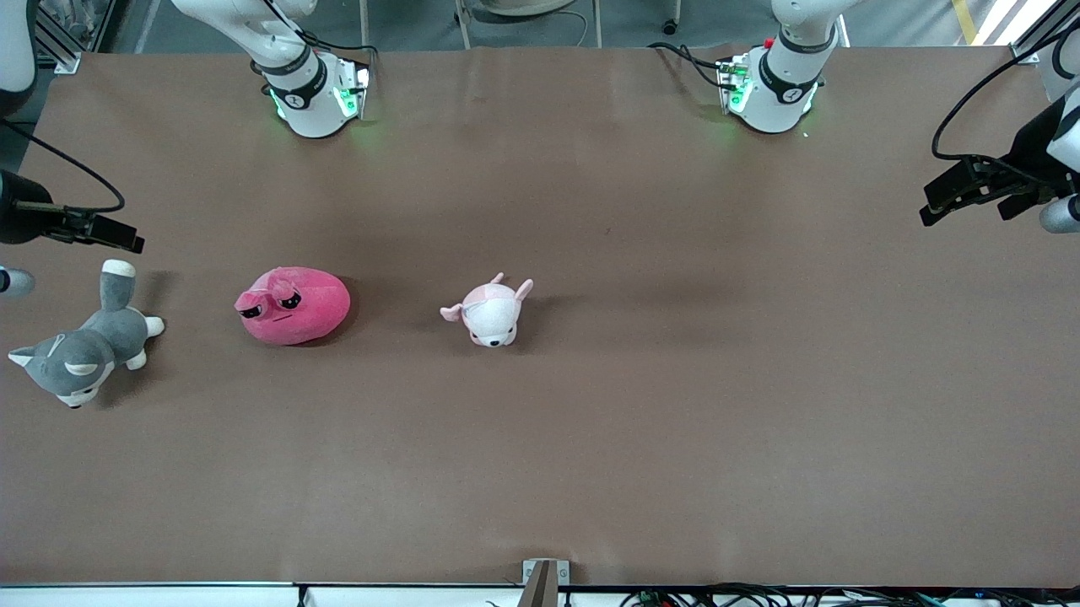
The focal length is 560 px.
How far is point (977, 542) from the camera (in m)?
0.964
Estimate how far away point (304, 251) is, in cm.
119.6
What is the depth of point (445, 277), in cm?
116.6
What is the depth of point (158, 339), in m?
1.123
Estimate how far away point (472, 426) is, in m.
1.053
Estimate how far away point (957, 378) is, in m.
1.070
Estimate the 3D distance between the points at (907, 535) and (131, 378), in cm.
147.6
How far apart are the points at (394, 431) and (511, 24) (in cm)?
204.4
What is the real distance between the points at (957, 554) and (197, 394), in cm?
141.7
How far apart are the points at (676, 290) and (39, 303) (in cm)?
131.9
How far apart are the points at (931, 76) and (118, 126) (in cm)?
193.3
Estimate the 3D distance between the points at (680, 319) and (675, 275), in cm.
10.0
